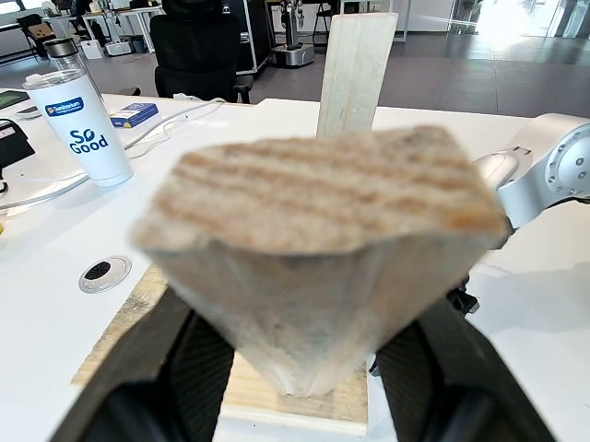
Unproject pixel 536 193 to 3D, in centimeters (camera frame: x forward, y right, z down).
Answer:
(21.5, 18.2, -3.6)

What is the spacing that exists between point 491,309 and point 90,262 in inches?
18.14

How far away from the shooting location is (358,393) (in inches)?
6.81

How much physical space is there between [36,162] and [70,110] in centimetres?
28.5

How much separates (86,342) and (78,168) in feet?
1.391

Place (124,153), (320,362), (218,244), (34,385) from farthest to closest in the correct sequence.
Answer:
1. (124,153)
2. (34,385)
3. (320,362)
4. (218,244)

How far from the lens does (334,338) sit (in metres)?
0.065

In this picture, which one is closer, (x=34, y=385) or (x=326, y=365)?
(x=326, y=365)

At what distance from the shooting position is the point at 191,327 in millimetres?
61

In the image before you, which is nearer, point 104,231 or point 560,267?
point 560,267

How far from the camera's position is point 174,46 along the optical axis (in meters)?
1.511

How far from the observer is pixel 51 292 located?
321 mm

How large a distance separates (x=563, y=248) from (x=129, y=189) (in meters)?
0.627

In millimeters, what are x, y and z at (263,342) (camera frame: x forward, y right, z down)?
(69, -9, 25)

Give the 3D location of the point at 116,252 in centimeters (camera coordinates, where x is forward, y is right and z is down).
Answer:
(36.2, -23.8, 1.6)

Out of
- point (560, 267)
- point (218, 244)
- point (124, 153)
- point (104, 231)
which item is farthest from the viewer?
point (124, 153)

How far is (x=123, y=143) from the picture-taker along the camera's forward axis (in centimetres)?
61.4

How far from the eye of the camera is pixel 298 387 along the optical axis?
9.6cm

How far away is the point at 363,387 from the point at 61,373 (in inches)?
10.51

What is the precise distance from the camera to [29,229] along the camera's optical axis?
0.415m

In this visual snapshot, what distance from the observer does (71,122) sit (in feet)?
1.348

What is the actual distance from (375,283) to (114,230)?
44.4cm

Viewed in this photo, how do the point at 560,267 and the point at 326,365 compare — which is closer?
the point at 326,365
